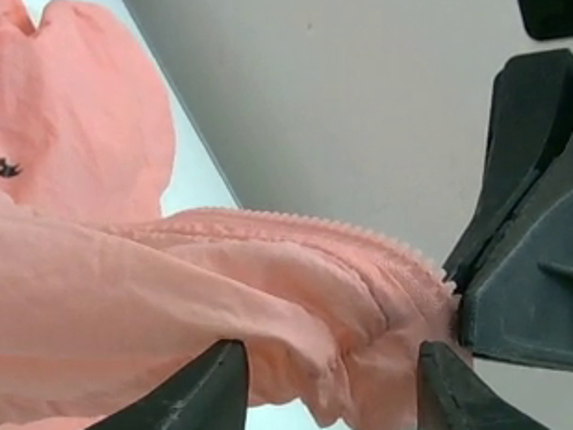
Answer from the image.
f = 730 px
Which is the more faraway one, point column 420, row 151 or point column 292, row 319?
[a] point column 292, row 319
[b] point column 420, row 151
[b]

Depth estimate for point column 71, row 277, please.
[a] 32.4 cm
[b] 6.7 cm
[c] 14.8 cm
[c]

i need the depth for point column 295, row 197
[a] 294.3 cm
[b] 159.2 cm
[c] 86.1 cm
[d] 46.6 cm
[c]

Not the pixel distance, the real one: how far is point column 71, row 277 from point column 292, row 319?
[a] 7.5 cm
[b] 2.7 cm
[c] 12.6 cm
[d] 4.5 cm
[d]

